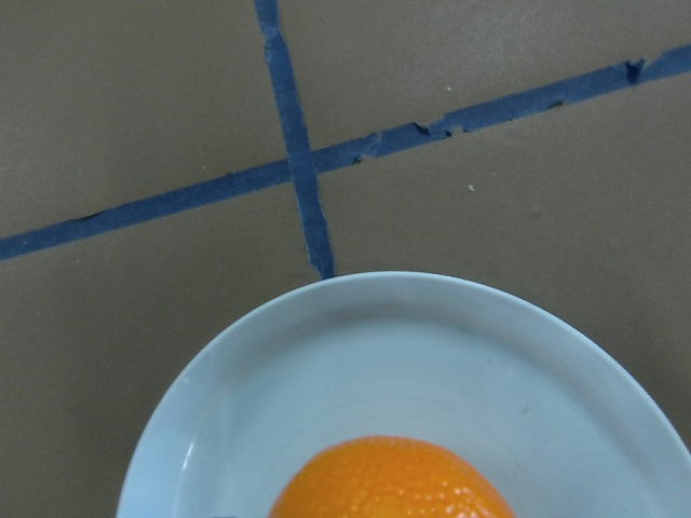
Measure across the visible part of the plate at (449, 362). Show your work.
Actual size: about 15.4 cm
Opposite edges: (165, 394), (647, 394)
Size in the image = 647 - 165 = 482 px
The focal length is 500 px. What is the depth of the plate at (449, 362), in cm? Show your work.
Depth = focal length * actual size / size in the image = 500 * 15.4 / 482 = 16.0 cm
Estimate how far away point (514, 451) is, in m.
0.166
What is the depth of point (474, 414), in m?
0.170
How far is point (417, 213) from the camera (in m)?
0.188
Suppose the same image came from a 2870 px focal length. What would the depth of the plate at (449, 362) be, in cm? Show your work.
Depth = focal length * actual size / size in the image = 2870 * 15.4 / 482 = 91.7 cm
